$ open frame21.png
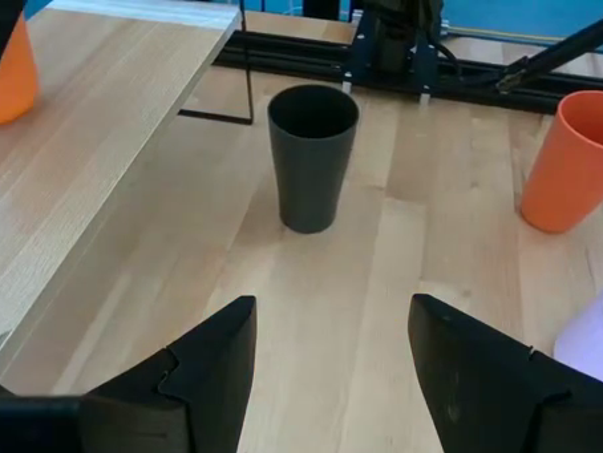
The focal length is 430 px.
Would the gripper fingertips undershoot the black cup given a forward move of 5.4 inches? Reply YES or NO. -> YES.
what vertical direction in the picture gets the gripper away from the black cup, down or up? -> Down.
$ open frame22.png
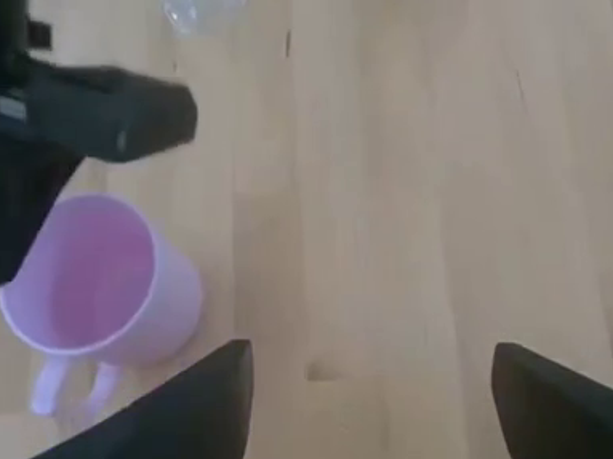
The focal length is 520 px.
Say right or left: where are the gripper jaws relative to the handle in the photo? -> Right.
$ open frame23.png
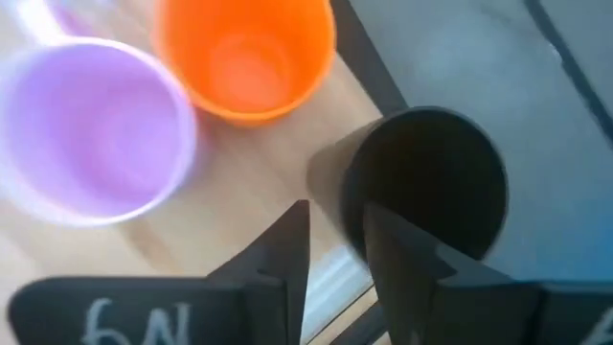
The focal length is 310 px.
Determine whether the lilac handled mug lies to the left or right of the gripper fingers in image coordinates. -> Left.
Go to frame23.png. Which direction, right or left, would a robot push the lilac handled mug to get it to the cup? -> Right.
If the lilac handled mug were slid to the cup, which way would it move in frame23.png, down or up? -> Up.
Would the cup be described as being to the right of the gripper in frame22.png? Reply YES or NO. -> NO.
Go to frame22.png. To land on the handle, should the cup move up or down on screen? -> Down.
